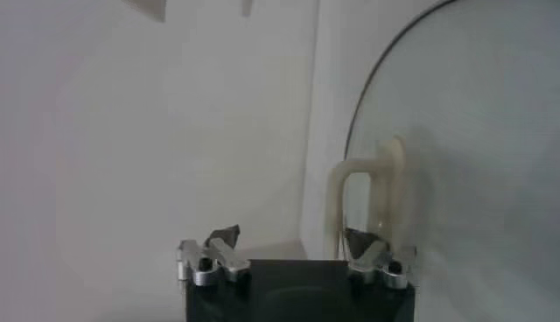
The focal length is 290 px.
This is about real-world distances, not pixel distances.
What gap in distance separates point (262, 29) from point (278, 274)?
0.413 meters

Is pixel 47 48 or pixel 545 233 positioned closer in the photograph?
pixel 545 233

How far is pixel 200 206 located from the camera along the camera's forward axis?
551 mm

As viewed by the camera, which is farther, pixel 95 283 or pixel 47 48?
pixel 95 283

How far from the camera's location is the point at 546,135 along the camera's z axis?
121 mm

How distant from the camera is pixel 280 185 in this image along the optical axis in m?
0.556

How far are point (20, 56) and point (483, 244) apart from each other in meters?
0.600

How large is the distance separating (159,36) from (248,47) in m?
0.138

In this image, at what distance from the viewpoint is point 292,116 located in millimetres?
515

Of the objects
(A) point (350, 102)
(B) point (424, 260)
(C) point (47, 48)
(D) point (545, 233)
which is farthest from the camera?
(C) point (47, 48)

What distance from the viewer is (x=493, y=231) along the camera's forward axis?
14.6 cm

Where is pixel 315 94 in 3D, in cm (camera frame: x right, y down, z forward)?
(5.6, -11.1, 46.9)

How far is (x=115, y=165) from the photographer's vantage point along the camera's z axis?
505 mm

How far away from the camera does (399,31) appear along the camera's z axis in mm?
230

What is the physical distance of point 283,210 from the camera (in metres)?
0.575

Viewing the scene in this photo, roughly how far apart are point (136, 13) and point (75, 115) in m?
0.192

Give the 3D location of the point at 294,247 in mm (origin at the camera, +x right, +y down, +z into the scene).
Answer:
(28, 179, 607)

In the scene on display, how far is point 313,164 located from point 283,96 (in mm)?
131

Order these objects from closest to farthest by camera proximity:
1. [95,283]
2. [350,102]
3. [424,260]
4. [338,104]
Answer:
[424,260] < [350,102] < [338,104] < [95,283]

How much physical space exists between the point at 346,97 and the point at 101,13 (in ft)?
1.261

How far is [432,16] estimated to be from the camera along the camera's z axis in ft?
0.621

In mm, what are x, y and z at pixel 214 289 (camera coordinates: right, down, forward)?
(-32, 62, 140)
